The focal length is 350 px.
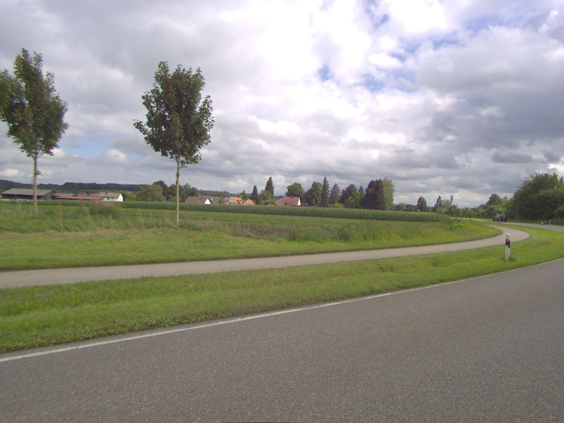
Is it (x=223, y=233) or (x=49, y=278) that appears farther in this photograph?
(x=223, y=233)

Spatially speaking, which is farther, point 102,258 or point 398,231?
point 398,231

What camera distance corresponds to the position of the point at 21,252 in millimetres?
9701

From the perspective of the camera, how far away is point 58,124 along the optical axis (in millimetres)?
16817

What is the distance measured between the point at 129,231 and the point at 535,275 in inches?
536

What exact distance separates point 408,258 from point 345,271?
4091 mm

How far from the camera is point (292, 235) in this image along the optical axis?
18.3m

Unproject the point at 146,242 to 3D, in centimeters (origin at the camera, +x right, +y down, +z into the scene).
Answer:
(-495, 108, 1242)

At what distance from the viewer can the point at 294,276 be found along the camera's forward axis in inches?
353

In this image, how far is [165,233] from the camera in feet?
45.6

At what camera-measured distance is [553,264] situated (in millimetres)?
12013

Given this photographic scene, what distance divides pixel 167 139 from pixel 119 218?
4.18 m

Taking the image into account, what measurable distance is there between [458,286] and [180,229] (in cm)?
1073

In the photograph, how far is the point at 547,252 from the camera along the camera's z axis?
15.5 metres

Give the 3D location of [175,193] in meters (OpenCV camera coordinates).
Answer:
(-4.78, -0.77, 15.22)

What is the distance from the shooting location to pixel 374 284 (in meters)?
7.64

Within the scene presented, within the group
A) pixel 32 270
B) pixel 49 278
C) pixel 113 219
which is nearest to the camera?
pixel 49 278

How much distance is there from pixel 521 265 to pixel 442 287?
18.8 ft

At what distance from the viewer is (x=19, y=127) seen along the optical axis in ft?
48.7

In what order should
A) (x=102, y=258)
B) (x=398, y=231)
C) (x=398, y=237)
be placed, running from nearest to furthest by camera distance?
(x=102, y=258) < (x=398, y=237) < (x=398, y=231)

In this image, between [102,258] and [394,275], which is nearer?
[394,275]

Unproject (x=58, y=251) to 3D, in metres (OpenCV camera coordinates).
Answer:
(-6.85, 1.19, 10.27)

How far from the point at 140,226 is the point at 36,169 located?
682 centimetres
